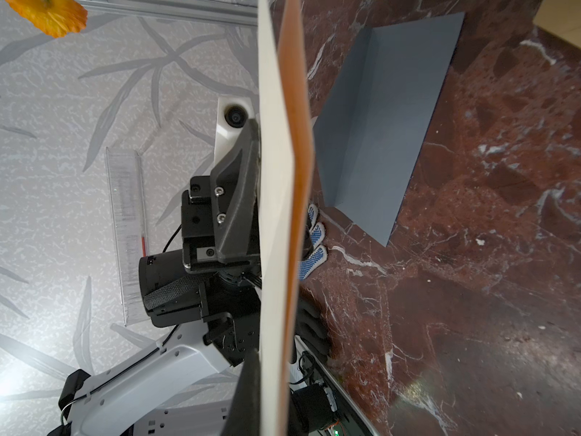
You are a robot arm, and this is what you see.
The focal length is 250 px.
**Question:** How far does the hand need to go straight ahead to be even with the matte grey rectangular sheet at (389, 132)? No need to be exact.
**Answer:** 9in

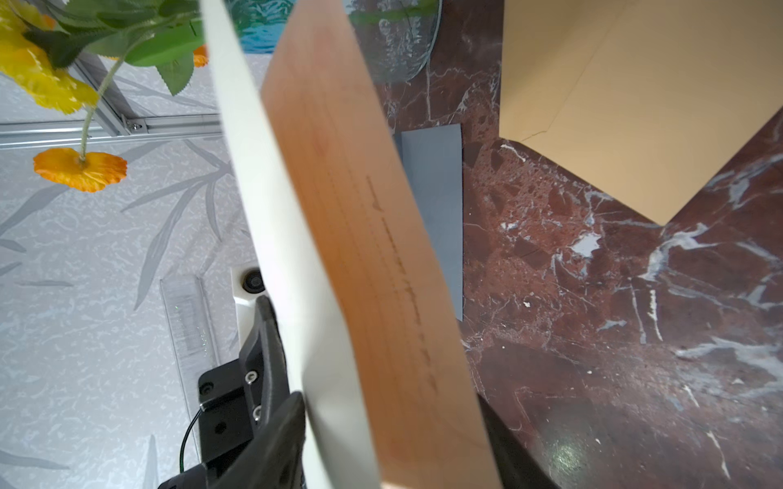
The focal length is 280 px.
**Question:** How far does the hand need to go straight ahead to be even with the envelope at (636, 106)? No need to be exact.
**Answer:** 5in

